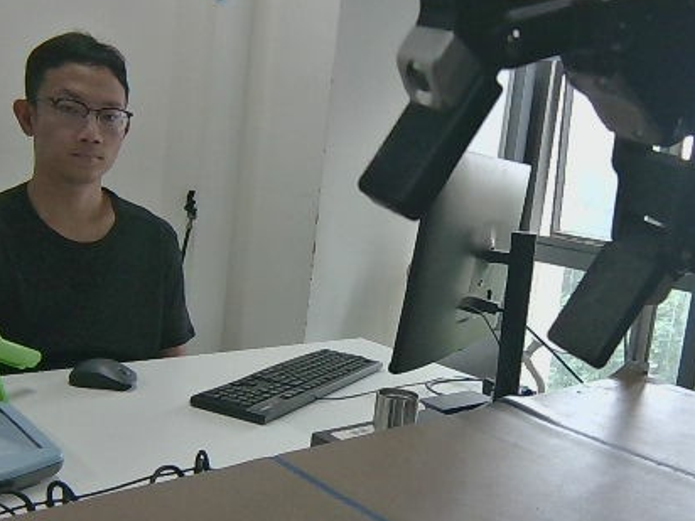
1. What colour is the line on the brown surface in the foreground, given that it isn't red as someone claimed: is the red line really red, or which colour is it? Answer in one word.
Blue
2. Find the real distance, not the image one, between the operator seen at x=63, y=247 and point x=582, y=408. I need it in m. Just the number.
0.96
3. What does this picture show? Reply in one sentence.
A man in glasses and a dark T-shirt sits at a white desk with computer equipment, while black gripper fingers reach in from the top right.
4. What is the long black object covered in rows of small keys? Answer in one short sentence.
It is a computer keyboard.
